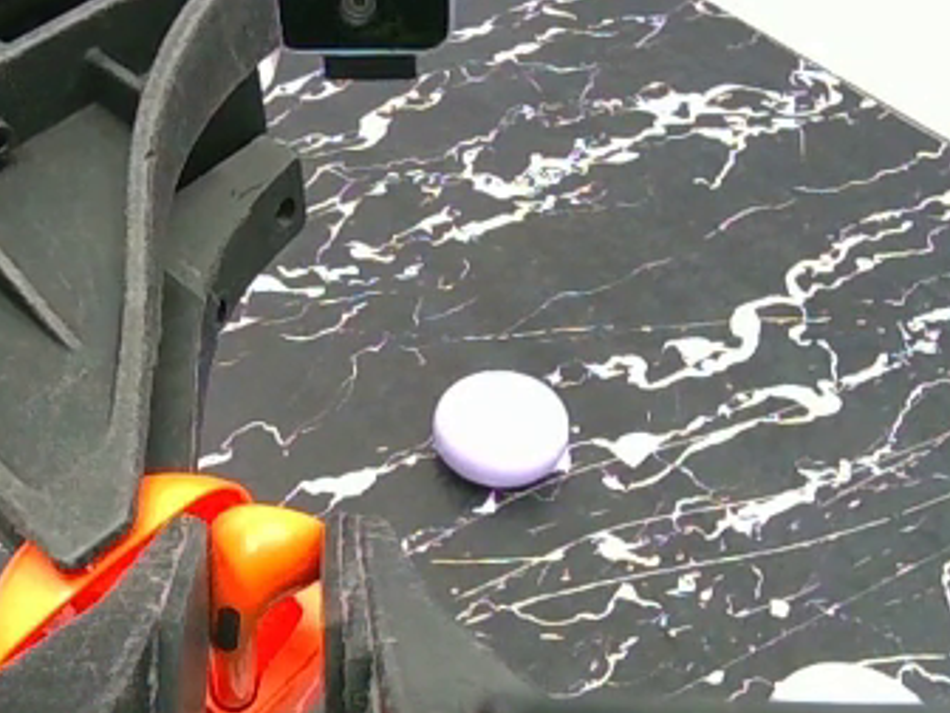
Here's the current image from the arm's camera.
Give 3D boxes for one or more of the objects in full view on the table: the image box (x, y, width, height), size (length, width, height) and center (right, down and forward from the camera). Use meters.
white round object: [433, 371, 138, 118]; [0.047, 0.044, 0.022]; [0.009, 0.031, 0.413] m

